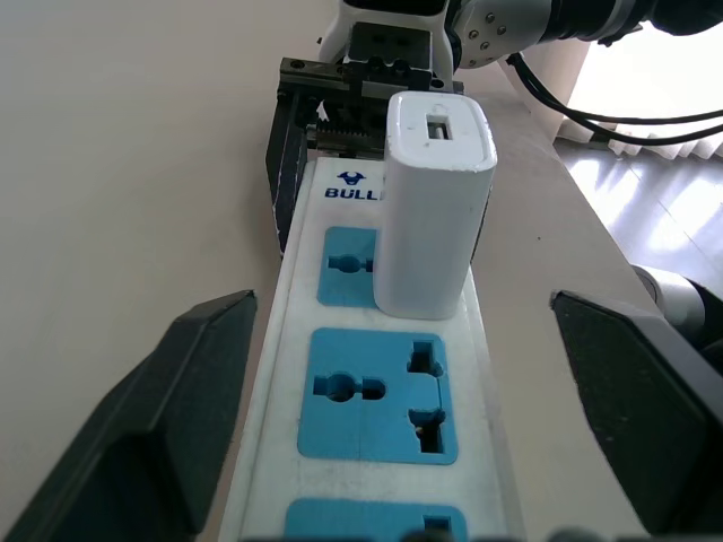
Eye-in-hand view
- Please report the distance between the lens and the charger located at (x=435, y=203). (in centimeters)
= 8.7
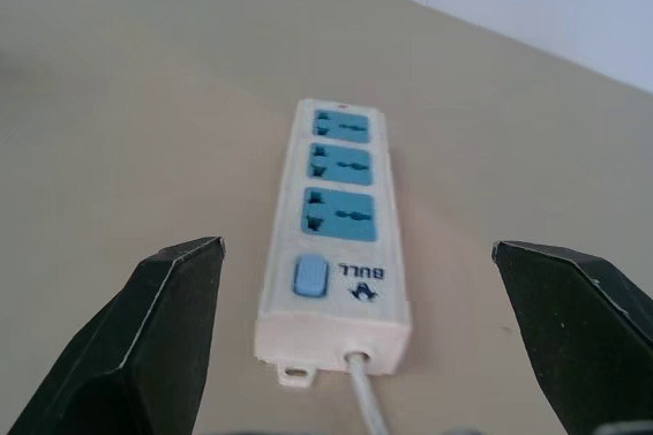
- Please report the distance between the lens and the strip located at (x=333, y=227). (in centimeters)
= 20.2
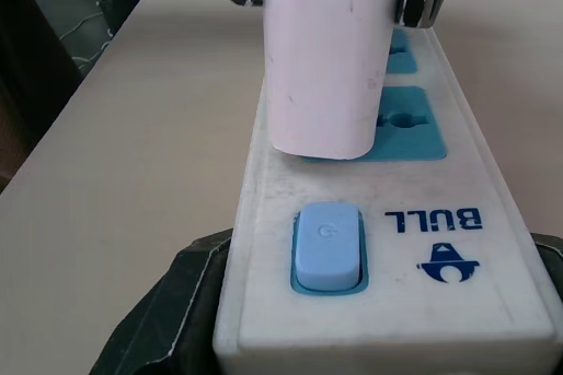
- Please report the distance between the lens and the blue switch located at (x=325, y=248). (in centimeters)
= 7.4
